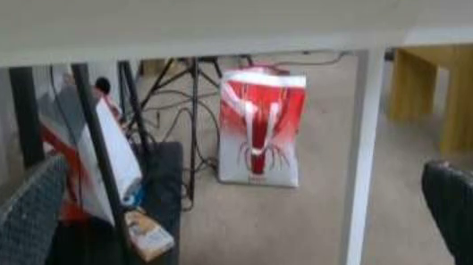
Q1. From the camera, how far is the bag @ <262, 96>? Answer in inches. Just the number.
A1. 58.5

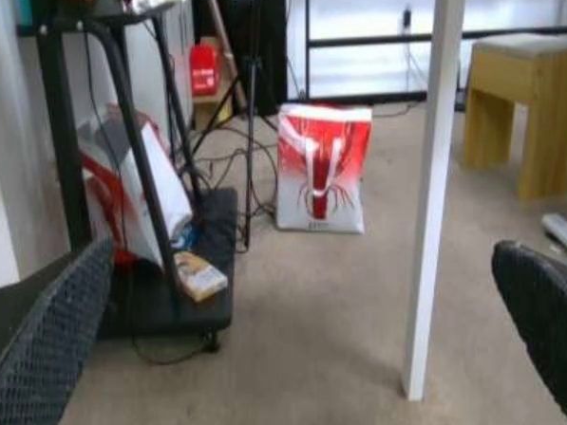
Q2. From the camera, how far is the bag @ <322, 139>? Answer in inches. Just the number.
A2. 56.8

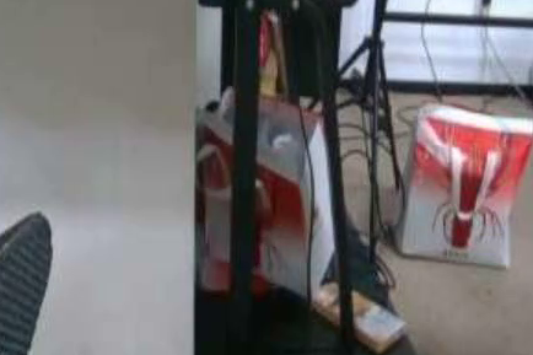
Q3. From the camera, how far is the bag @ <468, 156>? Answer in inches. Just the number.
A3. 59.4

